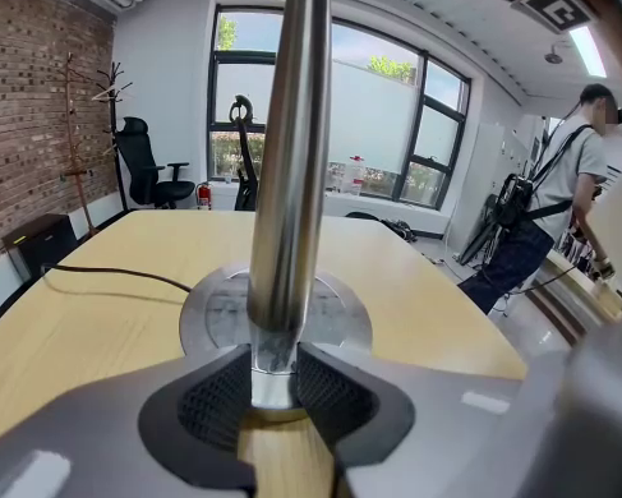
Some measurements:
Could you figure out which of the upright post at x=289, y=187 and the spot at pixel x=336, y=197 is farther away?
Of the upright post at x=289, y=187 and the spot at pixel x=336, y=197, the more distant from the viewpoint is the spot at pixel x=336, y=197.
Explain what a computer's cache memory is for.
Cache memory keeps frequently used data close to the processor so it can be accessed quickly.
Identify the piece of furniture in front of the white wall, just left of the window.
An office chair
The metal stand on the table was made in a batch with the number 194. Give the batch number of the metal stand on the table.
The metal stand's batch number is 194.
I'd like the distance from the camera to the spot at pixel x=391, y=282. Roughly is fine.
From the look of it, the spot at pixel x=391, y=282 is 0.3 m from the camera.
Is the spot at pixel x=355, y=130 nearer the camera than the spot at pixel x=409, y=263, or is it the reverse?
Of the spot at pixel x=355, y=130 and the spot at pixel x=409, y=263, nearest the camera position is the spot at pixel x=409, y=263.
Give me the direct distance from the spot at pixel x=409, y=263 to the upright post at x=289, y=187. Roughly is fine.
Between the spot at pixel x=409, y=263 and the upright post at x=289, y=187, the distance is 0.3 m.
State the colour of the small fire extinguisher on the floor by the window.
Red
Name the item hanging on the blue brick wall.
The brick wall is brown, not blue.
